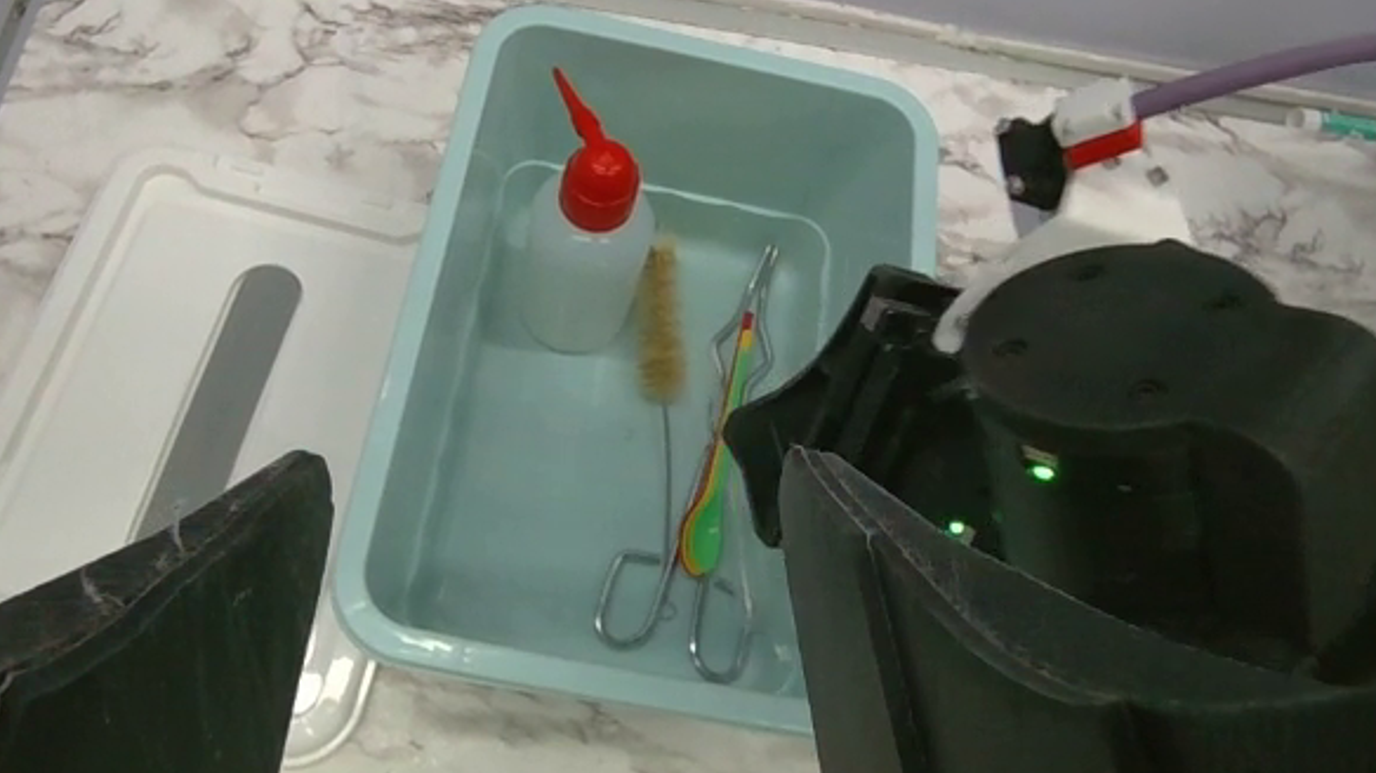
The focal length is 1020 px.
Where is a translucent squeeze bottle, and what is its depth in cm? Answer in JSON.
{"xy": [580, 250], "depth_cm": 46.1}
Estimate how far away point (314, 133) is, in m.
0.587
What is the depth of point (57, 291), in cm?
51.5
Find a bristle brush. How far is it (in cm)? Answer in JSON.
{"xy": [660, 324], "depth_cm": 54.9}
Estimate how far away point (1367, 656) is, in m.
0.195
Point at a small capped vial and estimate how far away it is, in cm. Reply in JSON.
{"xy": [1346, 126], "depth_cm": 69.7}
